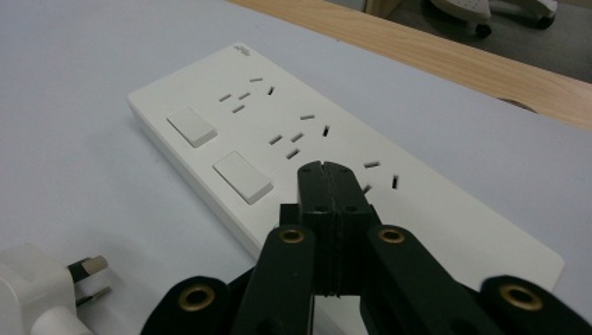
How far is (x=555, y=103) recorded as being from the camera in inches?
9.55

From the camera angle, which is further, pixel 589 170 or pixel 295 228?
pixel 589 170

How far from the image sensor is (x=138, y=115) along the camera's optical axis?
6.63 inches

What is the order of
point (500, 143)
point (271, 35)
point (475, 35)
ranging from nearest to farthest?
point (500, 143) → point (271, 35) → point (475, 35)

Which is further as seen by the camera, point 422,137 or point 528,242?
point 422,137

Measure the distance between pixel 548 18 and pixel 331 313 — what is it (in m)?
1.998

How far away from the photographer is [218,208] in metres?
0.142

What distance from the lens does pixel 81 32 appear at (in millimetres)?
262

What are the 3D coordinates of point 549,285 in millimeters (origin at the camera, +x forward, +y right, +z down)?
(113, 95, 44)

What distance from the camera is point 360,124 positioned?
16.1cm

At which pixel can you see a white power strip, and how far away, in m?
(346, 144), 0.153 m

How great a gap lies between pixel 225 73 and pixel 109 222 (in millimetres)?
106

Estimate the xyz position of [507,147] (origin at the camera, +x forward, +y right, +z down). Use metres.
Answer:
(0.186, 0.131, -0.012)

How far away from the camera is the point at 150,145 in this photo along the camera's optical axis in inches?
7.27

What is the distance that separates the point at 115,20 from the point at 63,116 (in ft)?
0.415

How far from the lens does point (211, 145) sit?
0.152 m

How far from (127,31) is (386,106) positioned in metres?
0.229

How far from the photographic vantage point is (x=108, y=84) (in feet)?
0.721
